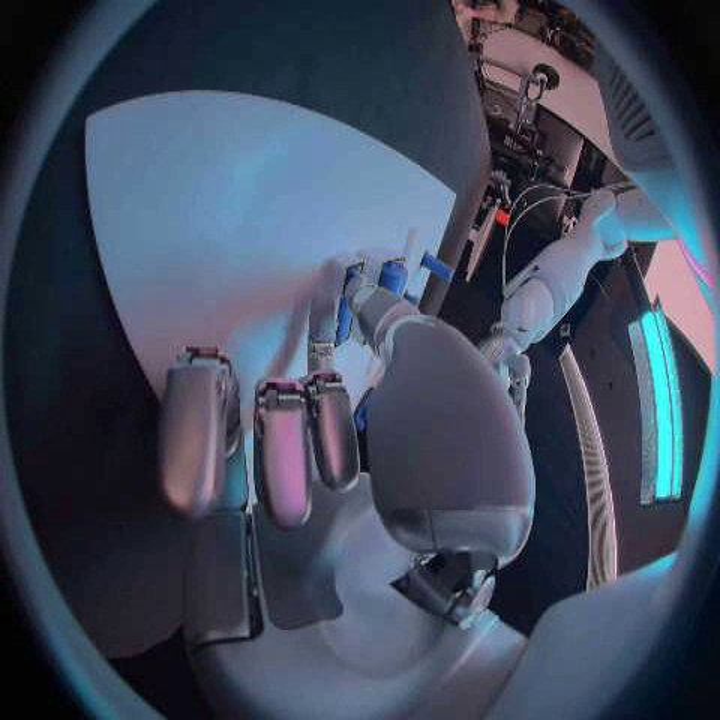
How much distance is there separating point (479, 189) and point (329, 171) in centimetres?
56.3

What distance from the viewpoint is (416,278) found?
26.8 cm

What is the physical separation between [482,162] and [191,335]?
569 mm

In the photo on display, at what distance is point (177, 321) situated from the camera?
6.2cm

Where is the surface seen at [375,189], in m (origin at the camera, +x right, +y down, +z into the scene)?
(0.014, -0.094, 0.122)

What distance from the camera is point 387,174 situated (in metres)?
0.12

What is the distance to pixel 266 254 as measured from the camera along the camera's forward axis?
8.5 centimetres

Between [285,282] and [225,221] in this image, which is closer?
[225,221]

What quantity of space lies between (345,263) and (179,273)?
94mm

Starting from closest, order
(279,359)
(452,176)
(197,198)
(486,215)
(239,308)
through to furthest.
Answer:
(197,198) → (239,308) → (279,359) → (452,176) → (486,215)

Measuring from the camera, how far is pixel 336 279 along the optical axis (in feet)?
0.42

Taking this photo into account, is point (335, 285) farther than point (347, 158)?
Yes

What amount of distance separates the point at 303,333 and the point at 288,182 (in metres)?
0.08

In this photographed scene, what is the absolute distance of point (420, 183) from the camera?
0.544 ft

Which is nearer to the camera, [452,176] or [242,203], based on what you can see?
[242,203]

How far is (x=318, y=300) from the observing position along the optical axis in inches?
5.23

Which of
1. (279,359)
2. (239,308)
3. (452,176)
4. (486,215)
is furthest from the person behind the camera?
(486,215)

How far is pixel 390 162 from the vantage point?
11.9 centimetres

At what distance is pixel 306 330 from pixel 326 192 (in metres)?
0.07

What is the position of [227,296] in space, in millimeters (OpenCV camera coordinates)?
(-57, -22, 78)

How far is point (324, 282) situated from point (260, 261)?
0.170 feet

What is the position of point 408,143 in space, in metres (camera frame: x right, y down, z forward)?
(0.042, -0.136, 0.122)

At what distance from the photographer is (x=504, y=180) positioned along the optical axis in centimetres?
85.3
